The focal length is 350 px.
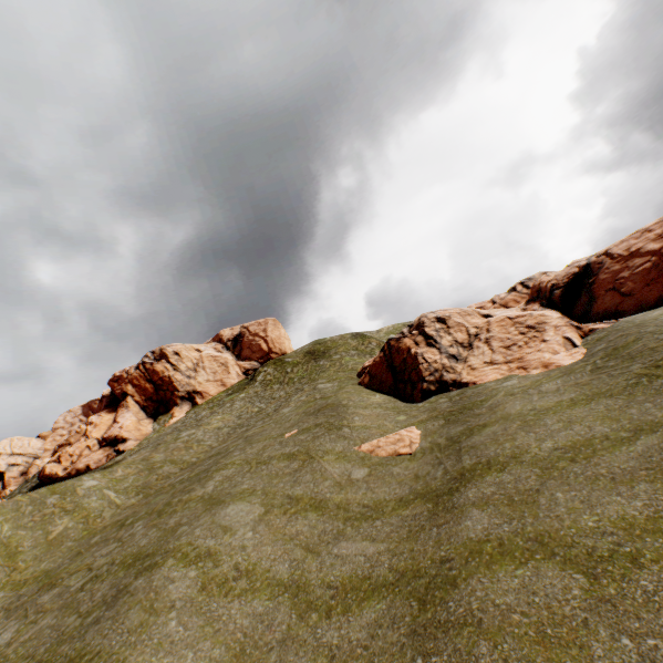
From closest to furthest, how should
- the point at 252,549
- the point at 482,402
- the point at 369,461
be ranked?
the point at 252,549
the point at 369,461
the point at 482,402

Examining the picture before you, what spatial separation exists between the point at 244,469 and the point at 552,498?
1369cm

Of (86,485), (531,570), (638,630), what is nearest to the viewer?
(638,630)

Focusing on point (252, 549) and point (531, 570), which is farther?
point (252, 549)

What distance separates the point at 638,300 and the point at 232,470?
23059 millimetres

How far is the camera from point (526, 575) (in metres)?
6.18

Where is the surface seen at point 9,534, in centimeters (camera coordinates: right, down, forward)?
(-1601, 1013, 1775)

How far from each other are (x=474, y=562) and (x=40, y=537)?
2127 cm

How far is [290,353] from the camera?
52.4m

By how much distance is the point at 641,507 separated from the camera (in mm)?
6477

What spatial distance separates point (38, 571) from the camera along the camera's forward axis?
51.0ft

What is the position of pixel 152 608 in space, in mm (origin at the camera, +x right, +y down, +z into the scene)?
(-4619, 7157, 9106)

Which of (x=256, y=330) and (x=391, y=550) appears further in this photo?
(x=256, y=330)

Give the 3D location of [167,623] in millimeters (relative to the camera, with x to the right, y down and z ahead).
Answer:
(-3942, 7058, 8494)

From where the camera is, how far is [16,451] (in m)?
49.8

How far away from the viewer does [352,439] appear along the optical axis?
17.3m

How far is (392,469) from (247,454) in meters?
9.46

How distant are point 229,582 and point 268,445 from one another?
1048 centimetres

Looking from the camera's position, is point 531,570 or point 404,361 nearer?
point 531,570

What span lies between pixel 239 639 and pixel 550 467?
8313 millimetres

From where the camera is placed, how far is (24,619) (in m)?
11.8

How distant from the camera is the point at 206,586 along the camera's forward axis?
9596mm

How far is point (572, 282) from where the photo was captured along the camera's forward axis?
2351cm
